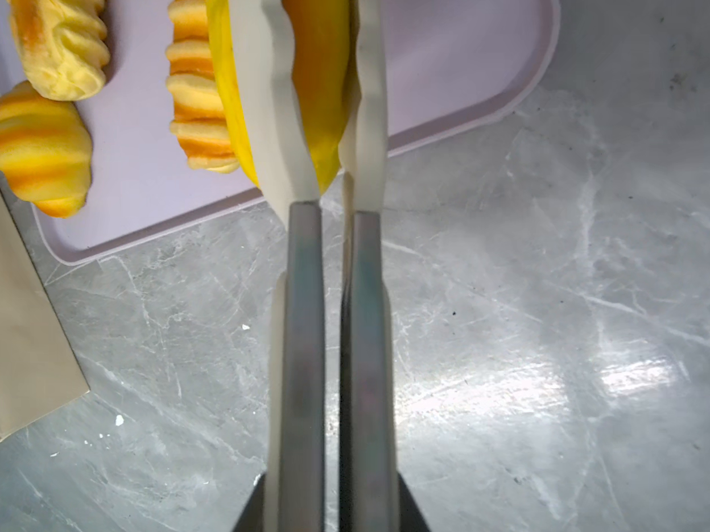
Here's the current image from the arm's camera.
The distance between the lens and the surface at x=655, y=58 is 6.6 inches.
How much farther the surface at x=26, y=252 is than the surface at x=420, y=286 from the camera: 4.3 inches.
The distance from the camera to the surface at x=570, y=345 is 7.7 inches.
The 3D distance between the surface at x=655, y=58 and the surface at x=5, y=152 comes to 14.7 inches.
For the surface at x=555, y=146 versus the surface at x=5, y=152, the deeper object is the surface at x=5, y=152.
